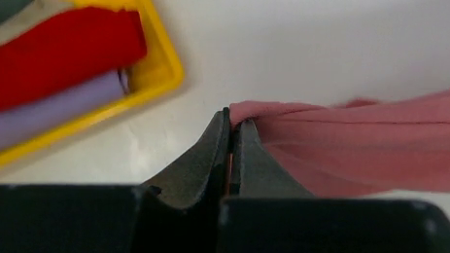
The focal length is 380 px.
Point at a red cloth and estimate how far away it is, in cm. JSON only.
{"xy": [83, 44], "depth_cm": 42.8}
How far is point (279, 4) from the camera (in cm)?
56.4
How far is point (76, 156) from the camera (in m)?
0.480
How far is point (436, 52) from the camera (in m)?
0.587
